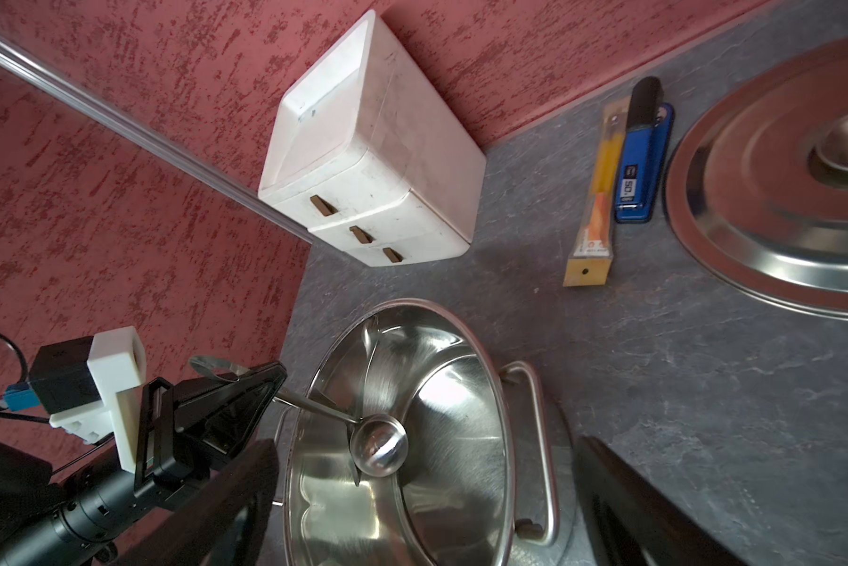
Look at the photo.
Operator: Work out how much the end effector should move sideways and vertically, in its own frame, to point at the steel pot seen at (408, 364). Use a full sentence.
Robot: The alignment correction needed for the steel pot seen at (408, 364) in gripper coordinates is 1.9 cm left and 20.6 cm down.
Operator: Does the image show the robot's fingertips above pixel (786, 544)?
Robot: Yes.
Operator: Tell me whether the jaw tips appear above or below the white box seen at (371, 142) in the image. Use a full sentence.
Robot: The jaw tips appear below the white box seen at (371, 142) in the image.
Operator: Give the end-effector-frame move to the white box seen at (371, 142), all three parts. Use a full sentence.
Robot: My fingers reach the white box seen at (371, 142) once I move 6.2 cm left, 5.3 cm up and 33.6 cm forward.
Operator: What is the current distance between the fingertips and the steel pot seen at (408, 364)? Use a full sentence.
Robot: The steel pot is located 34.6 cm from the end effector's fingertips.
